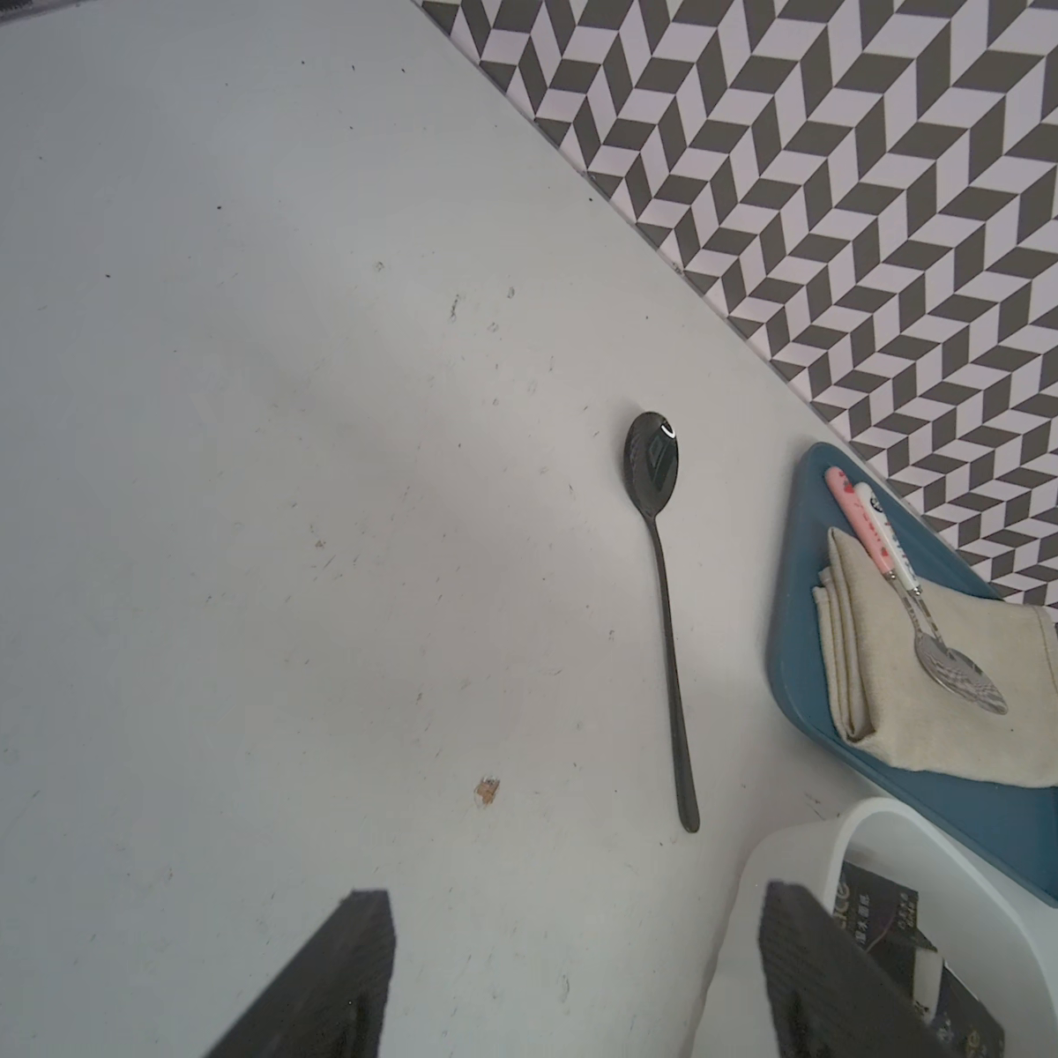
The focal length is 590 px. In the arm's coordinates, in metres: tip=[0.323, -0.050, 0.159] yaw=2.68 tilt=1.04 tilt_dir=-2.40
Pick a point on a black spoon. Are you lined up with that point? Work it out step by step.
Black spoon: at (649, 453)
Where the gripper would land if lowered vertically: (323, 881)
Gap right in the image ≈ 0.149 m
Gap up in the image ≈ 0.207 m
Image right, in the arm's axes = (cos(yaw), sin(yaw)) = (cos(2.68), sin(2.68)) = (-0.895, 0.445)
Image up, in the arm's axes = (-sin(yaw), cos(yaw)) = (-0.445, -0.895)
Move = gap right × image right + gap up × image up = 0.149 × (-0.895, 0.445) + 0.207 × (-0.445, -0.895) = (-0.225, -0.119) m
Target = tip + move = (0.323, -0.050) + (-0.225, -0.119) = (0.098, -0.169) m
Length of the move = √((-0.225)² + (-0.119)²) = 0.255 m
Lined up (within 0.02 m)? 0.255 ≥ 0.02, so no
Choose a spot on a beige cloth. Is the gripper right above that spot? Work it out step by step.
Beige cloth: at (901, 718)
Where the gripper would land if lowered vertically: (323, 881)
Gap right in the image ≈ 0.321 m
Gap up in the image ≈ 0.080 m
Image right, in the arm's axes = (cos(yaw), sin(yaw)) = (cos(2.68), sin(2.68)) = (-0.895, 0.445)
Image up, in the arm's axes = (-sin(yaw), cos(yaw)) = (-0.445, -0.895)
Move = gap right × image right + gap up × image up = 0.321 × (-0.895, 0.445) + 0.080 × (-0.445, -0.895) = (-0.323, 0.071) m
Target = tip + move = (0.323, -0.050) + (-0.323, 0.071) = (0.000, 0.021) m
Length of the move = √((-0.323)² + 0.071²) = 0.331 m
Lined up (within 0.02 m)? 0.331 ≥ 0.02, so no
